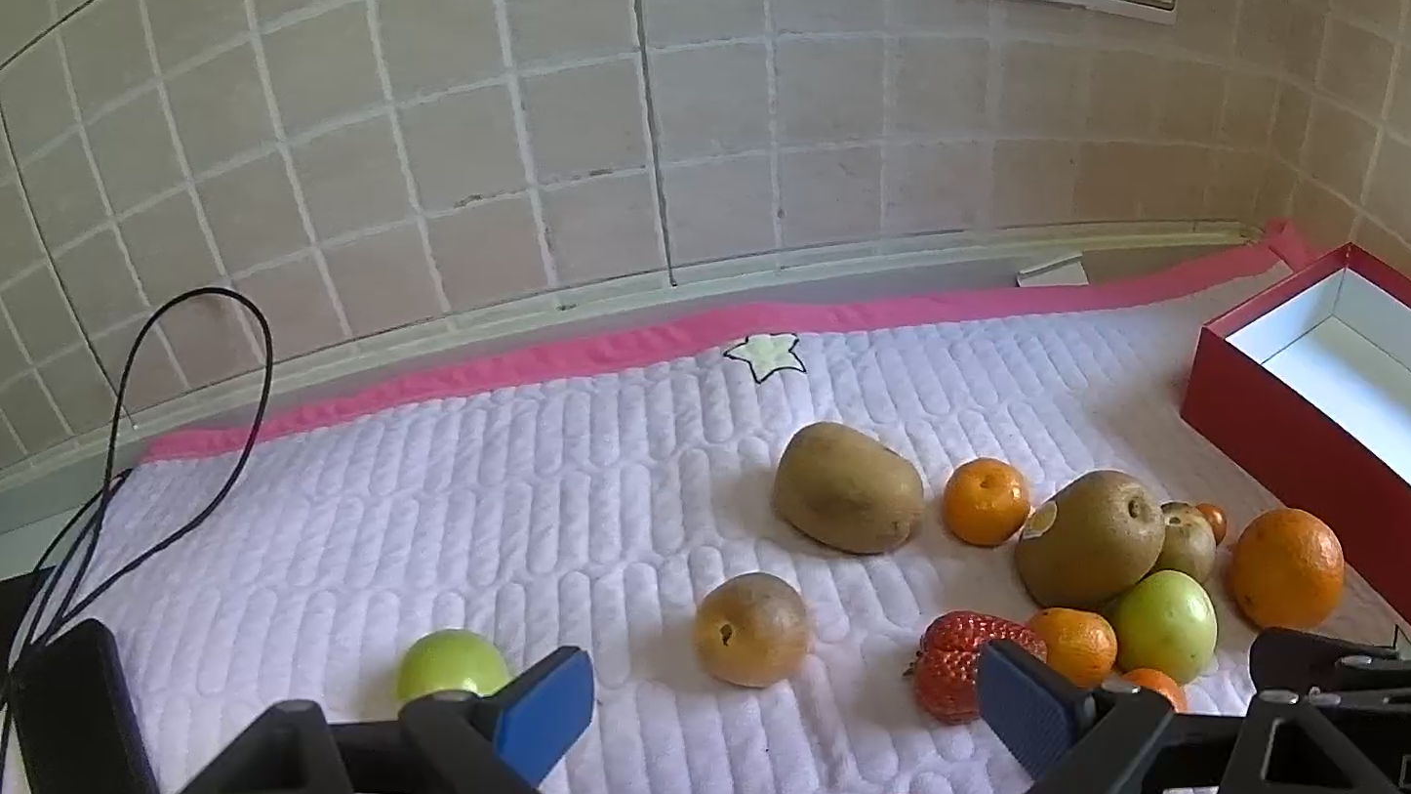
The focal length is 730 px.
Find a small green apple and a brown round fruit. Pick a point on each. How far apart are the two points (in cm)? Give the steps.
Small green apple: at (450, 663), depth ≈ 25.1 cm
Brown round fruit: at (751, 629), depth ≈ 26.6 cm
Offset across the image ≈ 11.7 cm
Depth offset = 26.6 - 25.1 = 1.5 cm
Distance = sqrt(offset across the image^2 + depth offset^2) = sqrt(11.7^2 + 1.5^2) = 11.8 cm
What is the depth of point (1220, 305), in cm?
47.1
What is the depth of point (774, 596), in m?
0.273
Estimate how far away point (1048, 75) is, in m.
0.433
